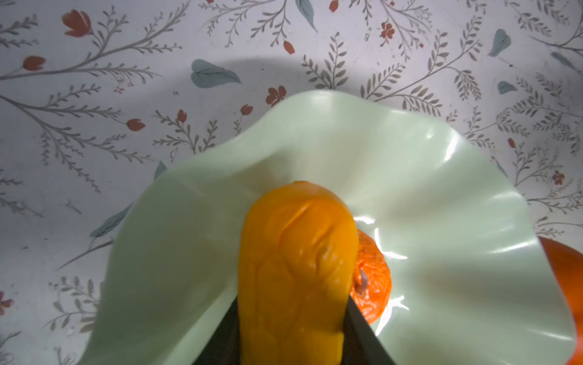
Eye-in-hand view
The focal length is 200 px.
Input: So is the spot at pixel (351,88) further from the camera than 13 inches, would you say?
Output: Nope.
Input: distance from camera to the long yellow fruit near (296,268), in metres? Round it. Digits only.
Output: 0.06
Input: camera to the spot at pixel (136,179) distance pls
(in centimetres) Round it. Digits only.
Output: 13
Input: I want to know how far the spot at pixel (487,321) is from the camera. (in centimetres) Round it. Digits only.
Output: 12
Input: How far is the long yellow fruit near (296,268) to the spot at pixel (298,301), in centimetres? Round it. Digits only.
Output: 1
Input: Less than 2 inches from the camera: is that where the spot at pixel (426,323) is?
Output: Nope.
